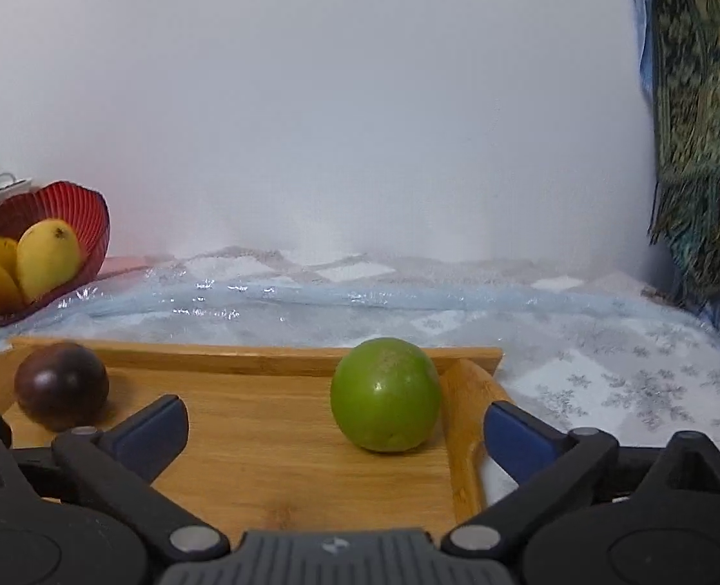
I want to know how far the point at (277, 485) is from the camera.
a: 63.7 cm
b: 22.6 cm
c: 37.9 cm
d: 106.9 cm
=> b: 22.6 cm
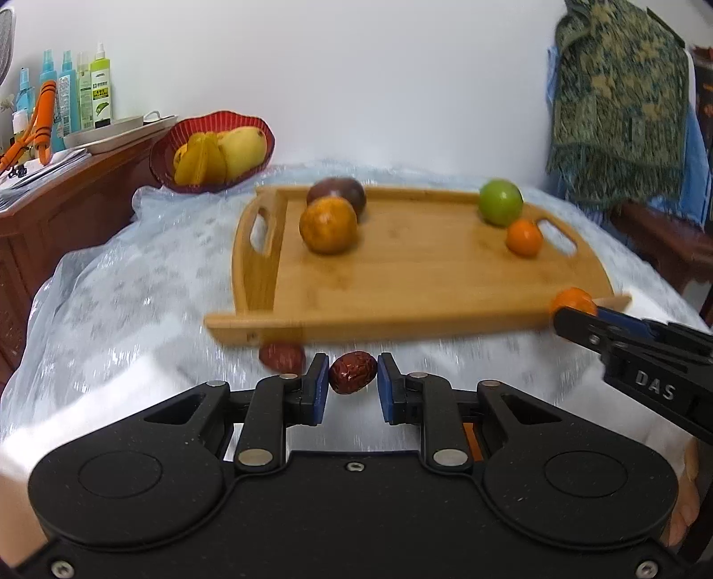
I want to know how far the point at (386, 195) is from the camera.
a: 79.8 cm
b: 42.6 cm
=> b: 42.6 cm
